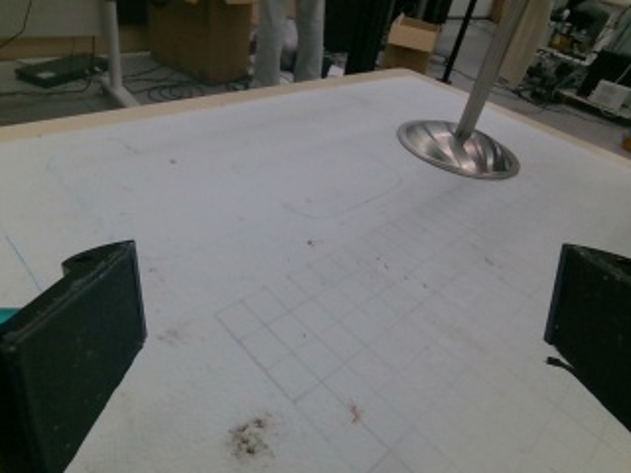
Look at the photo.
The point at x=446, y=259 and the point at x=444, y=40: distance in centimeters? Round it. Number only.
358

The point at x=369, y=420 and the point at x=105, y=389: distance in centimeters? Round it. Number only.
17

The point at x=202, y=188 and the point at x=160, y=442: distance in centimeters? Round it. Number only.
22

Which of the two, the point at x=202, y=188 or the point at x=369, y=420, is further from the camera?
point at x=202, y=188

